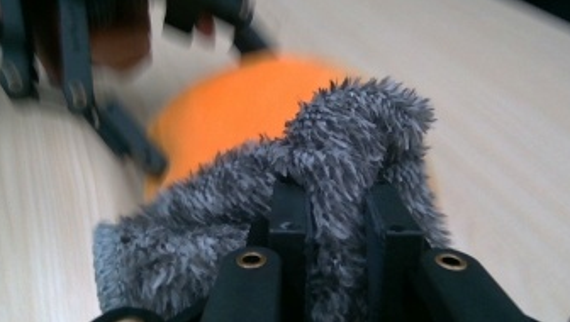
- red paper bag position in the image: Not visible
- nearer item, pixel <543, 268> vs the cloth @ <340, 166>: The cloth @ <340, 166>
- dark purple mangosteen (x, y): Dark purple mangosteen not found
